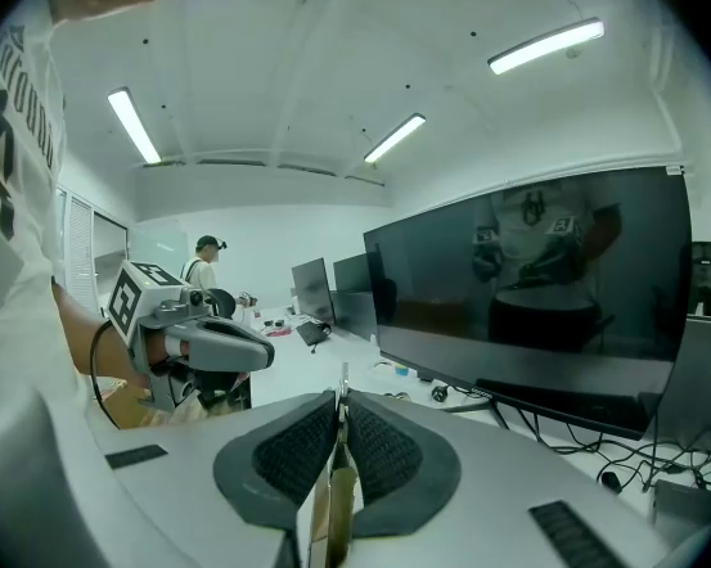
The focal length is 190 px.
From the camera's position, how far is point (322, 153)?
128.81 inches

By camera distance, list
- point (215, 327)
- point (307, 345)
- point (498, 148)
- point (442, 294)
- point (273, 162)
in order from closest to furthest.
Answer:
point (215, 327) → point (442, 294) → point (307, 345) → point (498, 148) → point (273, 162)

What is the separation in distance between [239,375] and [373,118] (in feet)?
12.00

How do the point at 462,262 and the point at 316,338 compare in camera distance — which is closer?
the point at 462,262

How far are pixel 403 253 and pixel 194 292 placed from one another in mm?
393

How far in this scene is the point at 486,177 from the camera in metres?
2.64

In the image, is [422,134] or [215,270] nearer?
[215,270]

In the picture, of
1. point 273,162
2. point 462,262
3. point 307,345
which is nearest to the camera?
point 462,262

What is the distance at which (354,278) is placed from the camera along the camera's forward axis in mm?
1300

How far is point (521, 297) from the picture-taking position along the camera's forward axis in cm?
24.8

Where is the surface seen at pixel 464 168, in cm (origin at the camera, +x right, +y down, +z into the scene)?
(191.0, -201.2, 290.2)

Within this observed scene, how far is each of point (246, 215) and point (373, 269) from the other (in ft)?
10.99

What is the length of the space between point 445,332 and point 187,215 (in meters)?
3.84

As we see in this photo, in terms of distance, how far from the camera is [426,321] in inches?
16.22

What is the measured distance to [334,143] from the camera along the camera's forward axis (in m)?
3.10

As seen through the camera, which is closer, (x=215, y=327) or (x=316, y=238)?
(x=215, y=327)

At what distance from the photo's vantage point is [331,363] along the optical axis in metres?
0.79

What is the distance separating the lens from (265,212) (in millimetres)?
3164

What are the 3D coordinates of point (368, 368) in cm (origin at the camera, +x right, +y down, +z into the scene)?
(5.2, 32.5, 70.5)

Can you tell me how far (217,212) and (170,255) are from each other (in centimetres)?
105.4

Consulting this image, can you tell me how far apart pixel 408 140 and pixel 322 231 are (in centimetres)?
265.4

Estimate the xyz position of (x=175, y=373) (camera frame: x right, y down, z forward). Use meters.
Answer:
(-0.198, 0.096, 0.149)

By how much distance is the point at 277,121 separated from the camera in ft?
7.68
